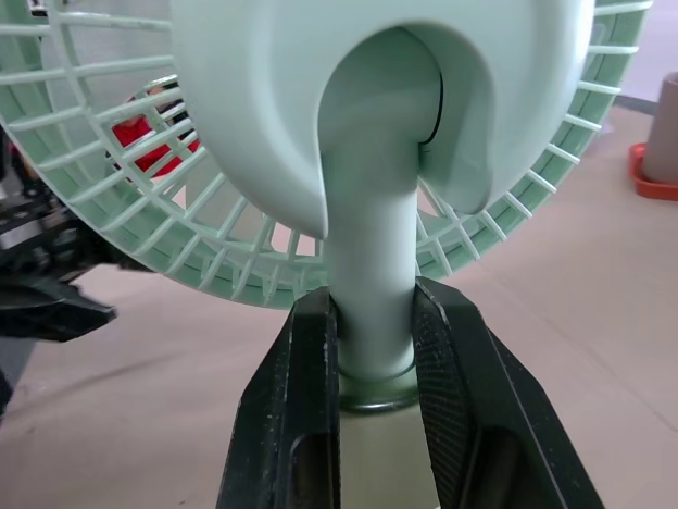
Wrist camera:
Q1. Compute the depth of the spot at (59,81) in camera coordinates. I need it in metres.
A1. 0.083

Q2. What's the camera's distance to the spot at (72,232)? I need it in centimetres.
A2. 19.4

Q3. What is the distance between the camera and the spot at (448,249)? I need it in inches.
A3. 4.5

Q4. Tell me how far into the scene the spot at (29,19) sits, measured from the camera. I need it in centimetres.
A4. 7.9

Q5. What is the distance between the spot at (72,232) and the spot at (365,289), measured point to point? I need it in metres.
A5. 0.171

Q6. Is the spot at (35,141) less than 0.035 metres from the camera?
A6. No.

